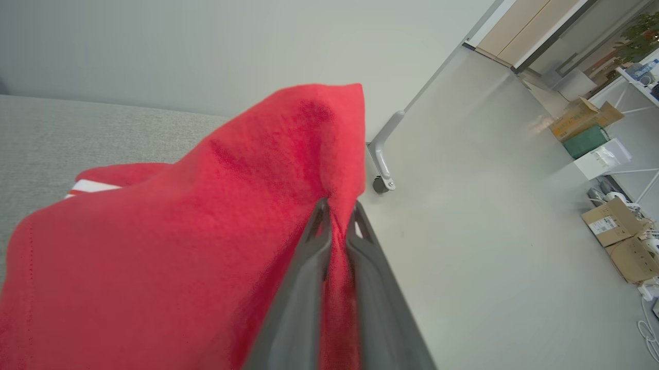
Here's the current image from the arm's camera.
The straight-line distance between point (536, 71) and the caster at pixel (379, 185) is 391.0 cm.
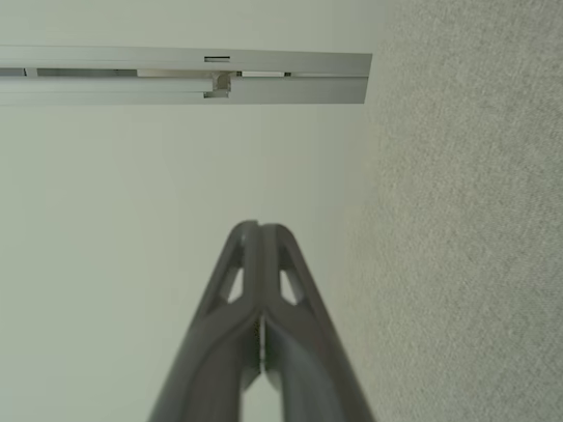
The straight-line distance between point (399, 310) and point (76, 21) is 49.0 cm.
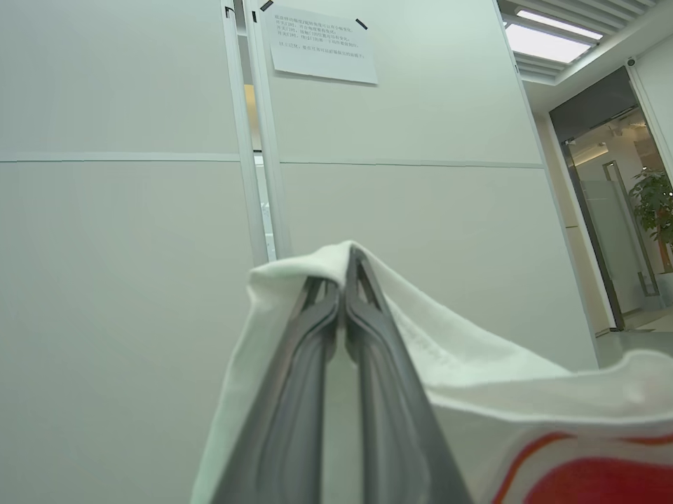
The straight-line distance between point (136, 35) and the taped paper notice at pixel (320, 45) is 42.0 cm.
